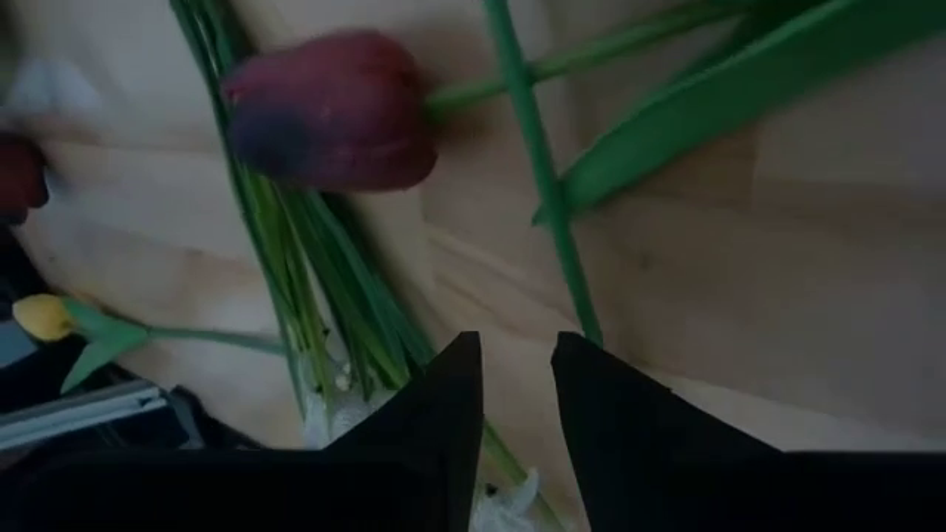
Q1. Copying the photo's arrangement of the yellow tulip at pixel (40, 315) and the dark red tulip at pixel (330, 132) onto a shelf, which side would the dark red tulip at pixel (330, 132) occupy, right or left?
A1. Right

Q2. From the middle of the image, which direction, right or left, should a sideways sweep go so that it meets the dark red tulip at pixel (330, 132) on its way to the border?
A2. Left

Q3. Want the yellow tulip at pixel (40, 315) closer to the image centre? Push it from which side, right or left?
A3. Left

Q4. When handing tools across in bottom-to-top image order, which of the yellow tulip at pixel (40, 315) or the dark red tulip at pixel (330, 132) passes over last?
A4. The dark red tulip

Q5. Suppose one were moved onto the camera's line of sight to the other, both keeping their distances. Which of the dark red tulip at pixel (330, 132) or the yellow tulip at pixel (40, 315) would do the blocking?
A5. The dark red tulip

Q6. Scanning this photo from bottom to top, which of the dark red tulip at pixel (330, 132) or the yellow tulip at pixel (40, 315) do you reach last?
A6. The dark red tulip

